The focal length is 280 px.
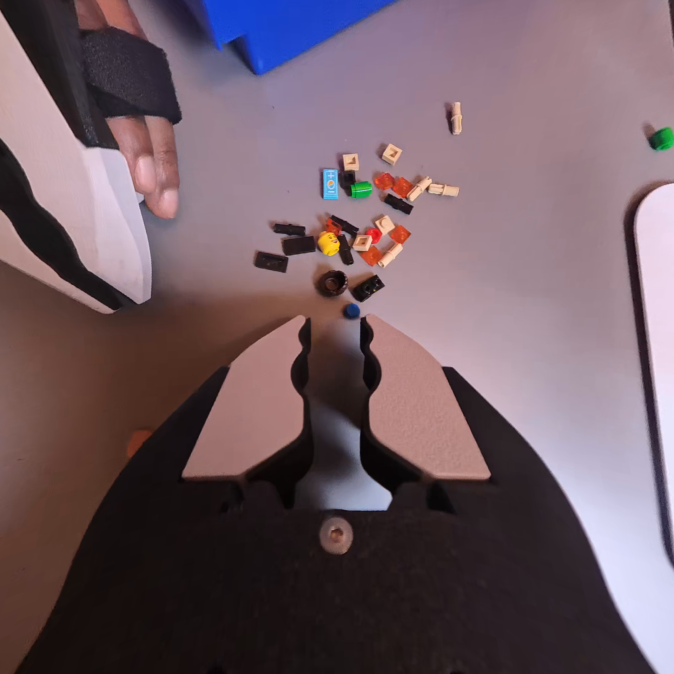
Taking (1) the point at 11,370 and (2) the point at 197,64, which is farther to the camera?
(2) the point at 197,64

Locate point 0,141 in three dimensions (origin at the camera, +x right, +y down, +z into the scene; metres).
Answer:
(-0.114, -0.066, 0.096)

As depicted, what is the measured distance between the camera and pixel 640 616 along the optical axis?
144mm

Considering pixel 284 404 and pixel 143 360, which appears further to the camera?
pixel 143 360

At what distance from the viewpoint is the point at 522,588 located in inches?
1.72

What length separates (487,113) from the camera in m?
0.17

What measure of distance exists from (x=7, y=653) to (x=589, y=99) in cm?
41.6

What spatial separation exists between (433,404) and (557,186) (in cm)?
16.9

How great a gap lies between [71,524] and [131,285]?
11.9cm

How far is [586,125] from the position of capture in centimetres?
16.9

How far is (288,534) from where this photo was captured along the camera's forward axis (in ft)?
0.16

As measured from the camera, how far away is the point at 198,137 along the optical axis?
0.508ft

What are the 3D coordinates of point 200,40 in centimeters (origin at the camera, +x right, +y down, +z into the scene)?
(-7.7, -16.8, 16.0)

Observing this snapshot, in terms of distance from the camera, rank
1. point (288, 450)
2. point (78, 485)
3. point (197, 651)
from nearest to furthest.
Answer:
point (197, 651) → point (288, 450) → point (78, 485)

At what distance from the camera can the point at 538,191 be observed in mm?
163

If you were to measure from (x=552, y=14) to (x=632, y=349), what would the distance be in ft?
0.69

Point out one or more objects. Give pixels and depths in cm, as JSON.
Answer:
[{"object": "white board", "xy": [656, 328], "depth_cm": 15.5}, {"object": "small blue round stud", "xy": [350, 310], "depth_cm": 14.7}, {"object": "blue bin", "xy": [292, 33], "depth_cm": 14.7}, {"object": "green stud", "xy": [662, 138], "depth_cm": 16.4}]

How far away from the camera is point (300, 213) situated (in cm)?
15.4
